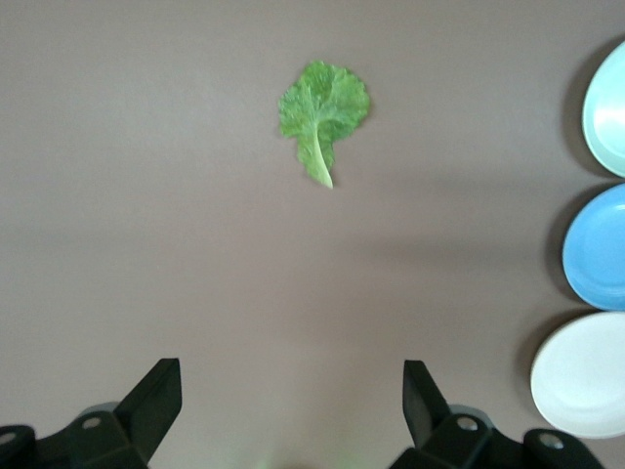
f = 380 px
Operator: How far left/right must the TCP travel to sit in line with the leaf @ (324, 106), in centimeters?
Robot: Around 2.2 centimeters right.
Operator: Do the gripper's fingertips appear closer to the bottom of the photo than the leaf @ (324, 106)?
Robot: Yes.
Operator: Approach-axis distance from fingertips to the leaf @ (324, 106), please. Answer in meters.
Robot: 0.384 meters from the fingertips.
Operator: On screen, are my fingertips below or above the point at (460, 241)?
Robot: The fingertips appear below the point at (460, 241) in the photo.
